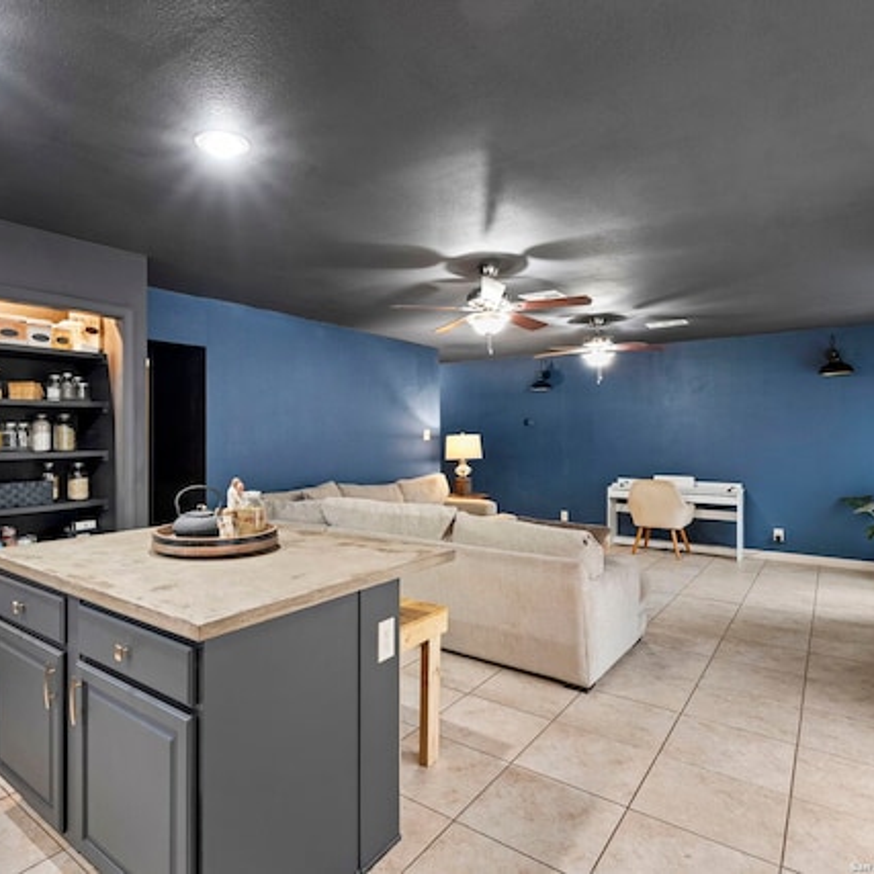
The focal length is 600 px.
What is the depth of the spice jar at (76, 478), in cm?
374.6
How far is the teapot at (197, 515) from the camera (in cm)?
207.6
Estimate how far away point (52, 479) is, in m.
3.764
